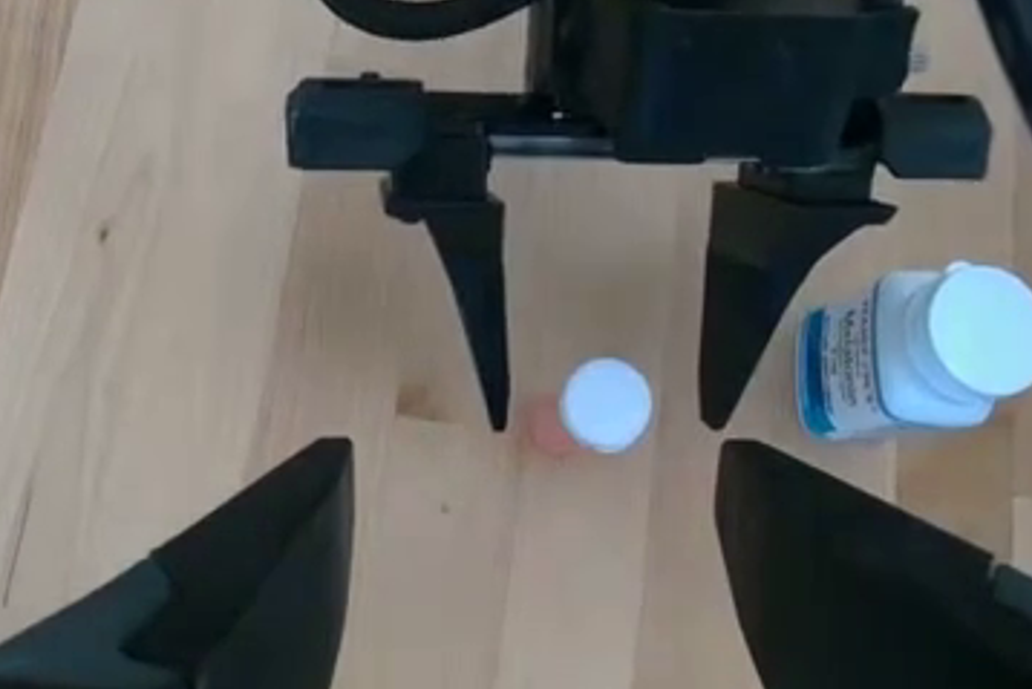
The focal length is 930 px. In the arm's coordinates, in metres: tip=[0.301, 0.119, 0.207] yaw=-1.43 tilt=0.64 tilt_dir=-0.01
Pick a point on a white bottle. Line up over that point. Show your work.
White bottle: at (926, 361)
Spot straight below the gripper: (398, 550)
Error right in the picture ≈ 0.150 m
Error up in the picture ≈ 0.052 m
Picture right, in the arm's axes = (cos(yaw), sin(yaw)) = (cos(-1.43), sin(-1.43)) = (0.140, -0.990)
Picture up, in the arm's axes = (-sin(yaw), cos(yaw)) = (0.990, 0.140)
Move = error right × picture right + error up × picture up = 0.150 × (0.140, -0.990) + 0.052 × (0.990, 0.140) = (0.072, -0.141) m
New position = tip + move = (0.301, 0.119) + (0.072, -0.141) = (0.373, -0.022) m
Length of the move = √(0.072² + (-0.141)²) = 0.158 m
Lined up to begin with (within 0.02 m)? 0.158 ≥ 0.02, so no
